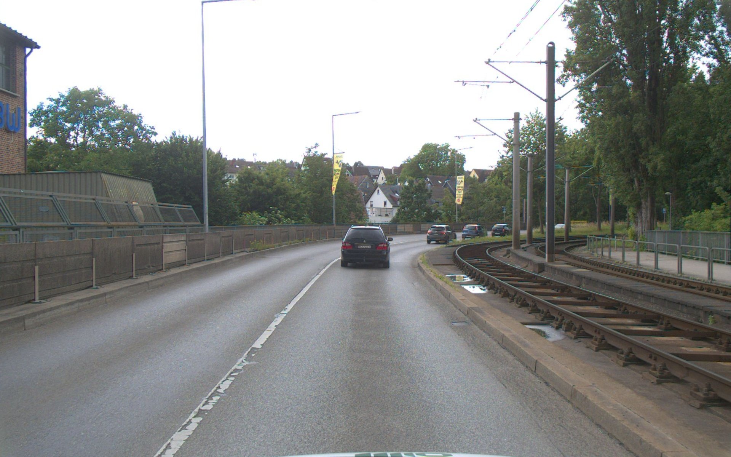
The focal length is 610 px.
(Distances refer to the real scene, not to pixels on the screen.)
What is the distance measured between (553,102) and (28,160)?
21.8 metres

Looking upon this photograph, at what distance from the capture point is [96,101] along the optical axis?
1873 inches

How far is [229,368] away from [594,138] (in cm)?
3953

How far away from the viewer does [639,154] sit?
4075cm

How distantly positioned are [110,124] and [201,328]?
4448cm

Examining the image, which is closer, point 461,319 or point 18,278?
point 18,278

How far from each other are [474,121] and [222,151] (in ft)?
80.9

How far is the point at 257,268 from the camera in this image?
816 inches

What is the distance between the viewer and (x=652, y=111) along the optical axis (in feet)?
136

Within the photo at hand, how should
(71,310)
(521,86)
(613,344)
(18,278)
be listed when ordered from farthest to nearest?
1. (521,86)
2. (71,310)
3. (18,278)
4. (613,344)

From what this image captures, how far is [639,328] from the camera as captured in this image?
8.81 metres

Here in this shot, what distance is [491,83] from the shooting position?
20402 mm

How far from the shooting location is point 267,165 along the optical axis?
189ft

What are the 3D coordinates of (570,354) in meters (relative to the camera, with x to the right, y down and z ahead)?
(2.17, 1.35, 6.70)

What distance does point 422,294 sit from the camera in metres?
14.3

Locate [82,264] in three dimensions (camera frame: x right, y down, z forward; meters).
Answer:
(-5.29, 0.69, 11.26)

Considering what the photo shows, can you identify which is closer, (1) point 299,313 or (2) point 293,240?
(1) point 299,313

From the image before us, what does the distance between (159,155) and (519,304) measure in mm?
43789

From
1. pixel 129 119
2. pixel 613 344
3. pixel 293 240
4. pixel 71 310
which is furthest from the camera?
pixel 129 119

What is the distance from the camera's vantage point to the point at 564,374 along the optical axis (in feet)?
19.6

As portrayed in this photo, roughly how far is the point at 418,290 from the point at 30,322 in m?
8.85

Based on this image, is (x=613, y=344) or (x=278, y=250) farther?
(x=278, y=250)

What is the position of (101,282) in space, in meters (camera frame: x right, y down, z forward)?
(-5.31, 1.08, 12.12)
